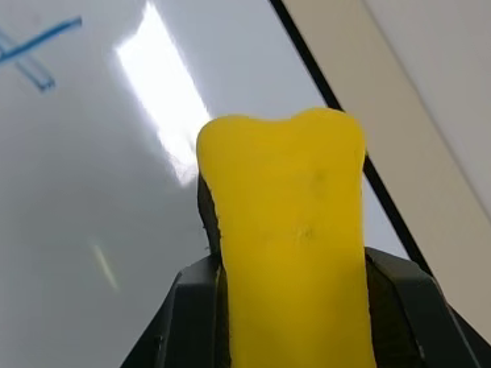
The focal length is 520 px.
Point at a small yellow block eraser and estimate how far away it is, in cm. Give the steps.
Location: (284, 178)
Endpoints: (228, 303), (366, 289)
Size in pixels = √((366 − 228)² + (303 − 289)²) = 139 px
Real size ≈ 2.3 cm
Distance = focal length × real size / size in pixels = 520 × 2.3 / 139 = 8.6 cm
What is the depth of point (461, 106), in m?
0.20
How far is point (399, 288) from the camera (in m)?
0.08
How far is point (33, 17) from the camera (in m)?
0.17
